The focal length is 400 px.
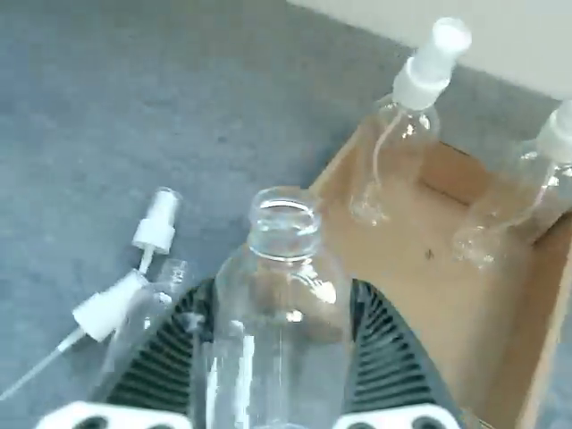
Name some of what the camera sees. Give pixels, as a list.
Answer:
- uncapped clear bottle [284,232]

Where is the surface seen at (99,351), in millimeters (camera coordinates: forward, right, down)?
(233, -114, 79)

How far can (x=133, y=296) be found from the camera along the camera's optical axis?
0.784 feet

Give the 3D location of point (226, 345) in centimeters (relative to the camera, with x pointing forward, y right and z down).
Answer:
(10.6, -1.8, 3.4)

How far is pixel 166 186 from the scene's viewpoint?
0.299 m

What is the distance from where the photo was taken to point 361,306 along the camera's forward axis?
0.358 ft

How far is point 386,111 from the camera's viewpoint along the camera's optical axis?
0.221m

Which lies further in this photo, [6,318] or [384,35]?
[384,35]

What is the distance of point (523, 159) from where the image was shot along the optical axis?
0.211 m

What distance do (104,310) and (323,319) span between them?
0.551 feet

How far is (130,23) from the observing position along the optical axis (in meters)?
0.404

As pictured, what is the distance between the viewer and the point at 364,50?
402 millimetres

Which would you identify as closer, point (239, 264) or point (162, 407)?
point (162, 407)

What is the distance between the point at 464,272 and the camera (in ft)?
0.895

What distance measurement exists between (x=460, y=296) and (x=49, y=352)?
252 millimetres

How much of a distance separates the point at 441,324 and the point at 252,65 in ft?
0.913

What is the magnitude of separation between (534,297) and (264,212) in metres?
0.221

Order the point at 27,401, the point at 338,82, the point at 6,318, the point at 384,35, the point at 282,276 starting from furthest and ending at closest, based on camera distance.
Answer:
the point at 384,35 > the point at 338,82 > the point at 6,318 > the point at 27,401 > the point at 282,276
